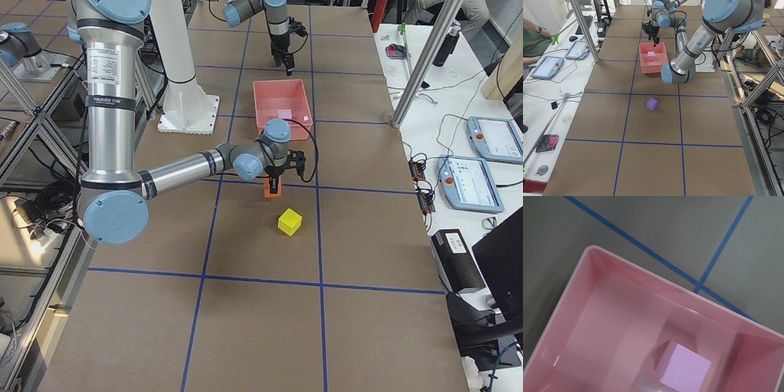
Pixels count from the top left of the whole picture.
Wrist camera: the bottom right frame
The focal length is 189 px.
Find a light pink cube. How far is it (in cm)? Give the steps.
Pixel: (683, 373)
Edges: (661, 358), (703, 380)
Size in the image = √((703 − 661)² + (380 − 358)²) = 47 px
Real size ≈ 7.7 cm
Depth = focal length × real size ÷ size in the image = 189 × 7.7 ÷ 47 = 31.0 cm
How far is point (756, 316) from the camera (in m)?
0.381
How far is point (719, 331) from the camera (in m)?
0.367
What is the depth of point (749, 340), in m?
0.360
